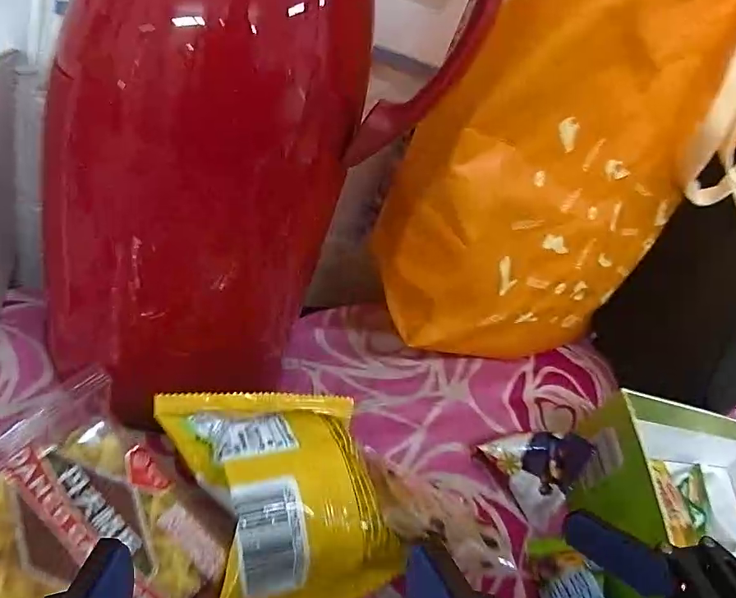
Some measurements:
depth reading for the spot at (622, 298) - 40.2 cm
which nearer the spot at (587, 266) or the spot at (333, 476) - the spot at (333, 476)
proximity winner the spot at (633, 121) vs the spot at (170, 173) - the spot at (170, 173)
